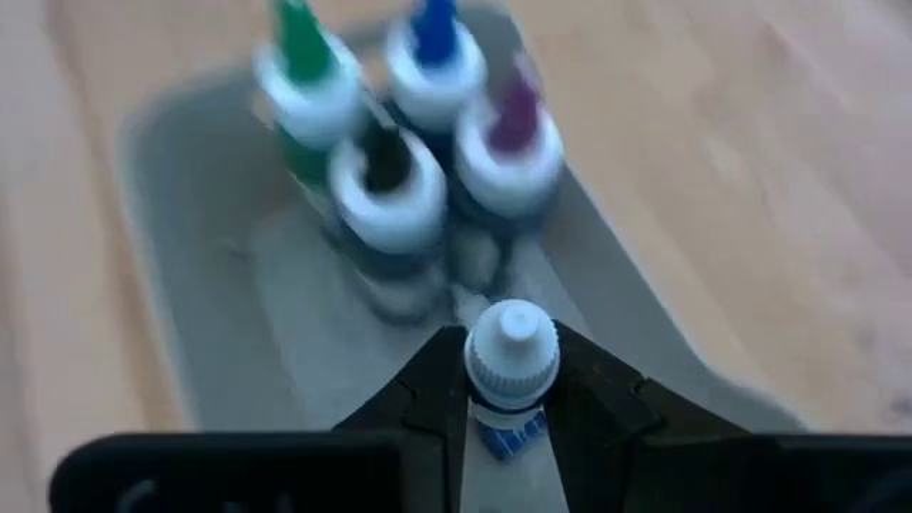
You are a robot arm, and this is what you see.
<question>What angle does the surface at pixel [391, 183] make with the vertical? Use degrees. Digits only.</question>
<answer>50</answer>
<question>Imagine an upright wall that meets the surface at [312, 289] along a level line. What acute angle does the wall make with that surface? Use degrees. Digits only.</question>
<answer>89</answer>
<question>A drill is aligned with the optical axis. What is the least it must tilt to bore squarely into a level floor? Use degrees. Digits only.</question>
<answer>22</answer>
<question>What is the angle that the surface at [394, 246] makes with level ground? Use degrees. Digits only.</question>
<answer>81</answer>
